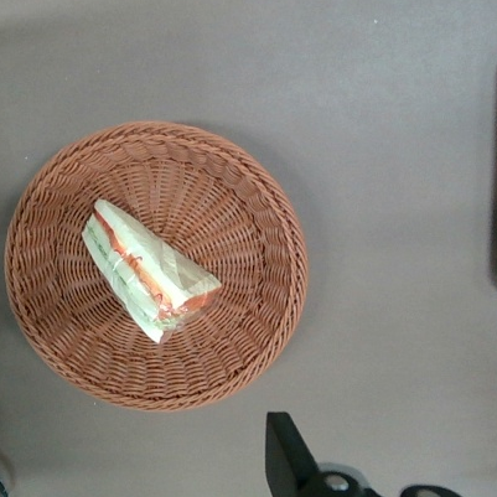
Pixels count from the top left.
Set the gripper width for the basket at (262,296): how wide is it? Round it.
around 29 cm
Q: distance between the sandwich at (148,270) and the basket at (262,296)? Round it.
around 15 cm
If I'm looking through this camera, how far away is the basket at (262,296)? Round it.
around 50 cm
